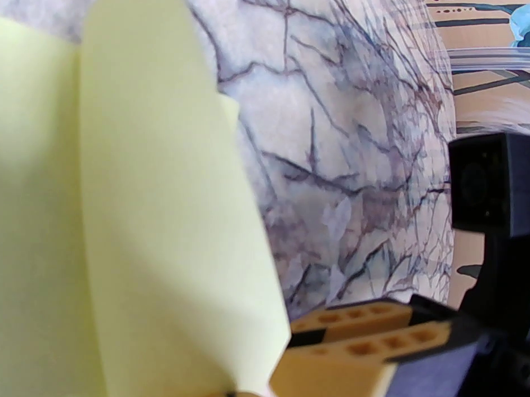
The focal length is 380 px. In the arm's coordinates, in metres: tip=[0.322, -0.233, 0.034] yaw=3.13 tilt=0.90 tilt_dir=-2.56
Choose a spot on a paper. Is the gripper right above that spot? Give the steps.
Paper: pixel (190, 314)
Going straight down, the gripper lands at: (147, 366)
Error right in the image ≈ -0.011 m (measured parallel to the ground, though from here the point appears right of the landing spot)
Error up in the image ≈ 0.026 m
Image right, in the arm's axes = (cos(yaw), sin(yaw)) = (cos(3.13), sin(3.13)) = (-1.000, 0.012)
Image up, in the arm's axes = (-sin(yaw), cos(yaw)) = (-0.012, -1.000)
Move = error right × image right + error up × image up = -0.011 × (-1.000, 0.012) + 0.026 × (-0.012, -1.000) = (0.011, -0.026) m
Goal = tip + move = (0.322, -0.233) + (0.011, -0.026) = (0.333, -0.259) m
Distance to move = √(0.011² + (-0.026)²) = 0.028 m
Lined up (within 0.02 m)? 0.028 ≥ 0.02, so no
